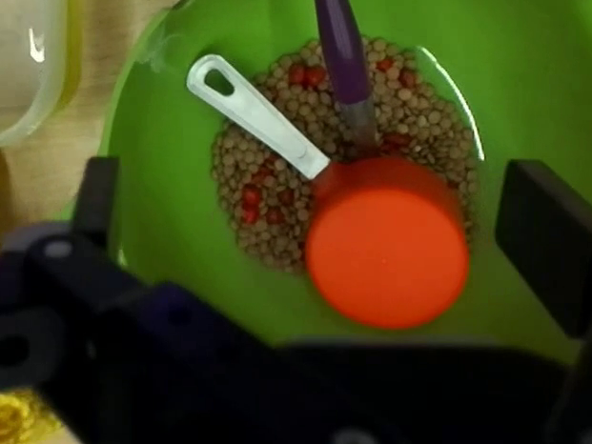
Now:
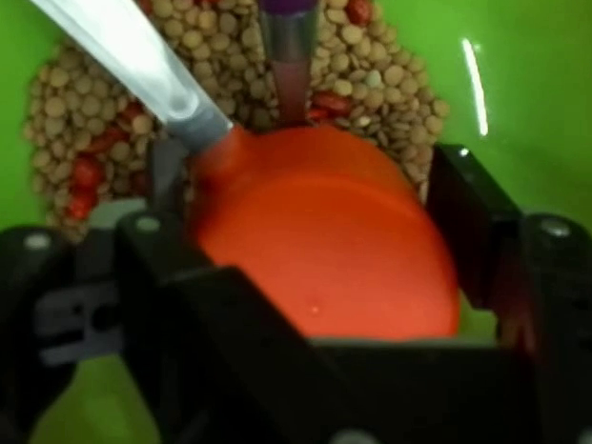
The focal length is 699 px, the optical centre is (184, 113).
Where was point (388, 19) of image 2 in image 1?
[427, 81]
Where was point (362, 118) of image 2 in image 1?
[417, 146]
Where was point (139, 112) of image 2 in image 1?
[277, 158]
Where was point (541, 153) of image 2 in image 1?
[533, 158]
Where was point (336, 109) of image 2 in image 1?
[399, 142]
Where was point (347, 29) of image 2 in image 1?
[401, 91]
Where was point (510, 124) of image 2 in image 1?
[513, 141]
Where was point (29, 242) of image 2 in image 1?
on the gripper
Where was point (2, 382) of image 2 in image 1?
on the gripper
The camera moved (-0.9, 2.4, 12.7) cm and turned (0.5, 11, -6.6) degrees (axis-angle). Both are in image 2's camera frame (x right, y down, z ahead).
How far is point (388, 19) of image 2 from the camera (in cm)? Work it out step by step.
Same point in image 1: (427, 81)
Lens distortion: small
With the camera's turn undone = (427, 81) rotated by (-0.5, -11, 6.6) degrees = (286, 108)
Disparity in x = 286 − 388 = -102 px
Pixels from centre = 286 − 184 = 102 px
Depth = (focal length × move right − pixels from centre × move ahead) ÷ disparity = (699 × (-0.9) − 102 × 12.7) ÷ (-102) = (-629.1 − 1295.4) ÷ (-102) = -1924.5 ÷ (-102) = 18.9 cm
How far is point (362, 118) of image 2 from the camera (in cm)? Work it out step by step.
Same point in image 1: (417, 146)
Lens distortion: small
With the camera's turn undone = (417, 146) rotated by (-0.5, -11, 6.6) degrees = (270, 169)
Disparity in x = 270 − 362 = -92 px
Pixels from centre = 270 − 184 = 86 px
Depth = (focal length × move right − pixels from centre × move ahead) ÷ disparity = (699 × (-0.9) − 86 × 12.7) ÷ (-92) = (-629.1 − 1092.2) ÷ (-92) = -1721.3 ÷ (-92) = 18.7 cm
